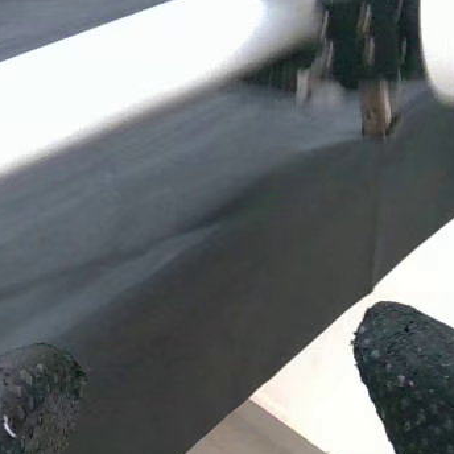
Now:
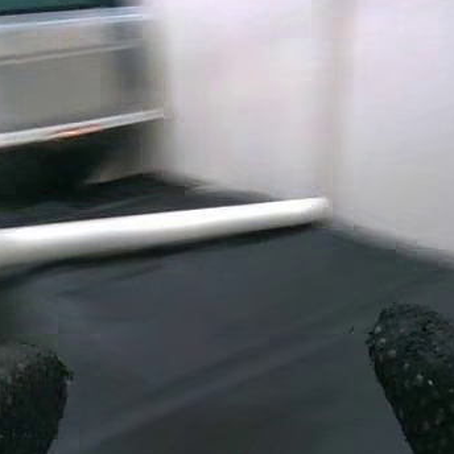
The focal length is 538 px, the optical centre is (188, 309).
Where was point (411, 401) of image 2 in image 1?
on the gripper
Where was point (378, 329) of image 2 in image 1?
on the gripper
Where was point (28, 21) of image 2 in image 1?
out of view
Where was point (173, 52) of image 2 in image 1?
out of view
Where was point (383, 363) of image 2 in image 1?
on the gripper
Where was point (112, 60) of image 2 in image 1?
out of view
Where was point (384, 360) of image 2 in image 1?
on the gripper
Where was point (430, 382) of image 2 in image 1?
on the gripper
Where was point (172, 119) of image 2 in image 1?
out of view
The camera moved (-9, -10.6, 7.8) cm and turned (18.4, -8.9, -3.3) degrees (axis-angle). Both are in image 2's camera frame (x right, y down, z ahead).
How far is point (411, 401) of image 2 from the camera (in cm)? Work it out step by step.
Match in image 1: it moves with the camera, so can't triangulate
Depth ≈ 8.5 cm
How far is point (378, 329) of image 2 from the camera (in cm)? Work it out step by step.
Match in image 1: it moves with the camera, so can't triangulate
Depth ≈ 9.7 cm
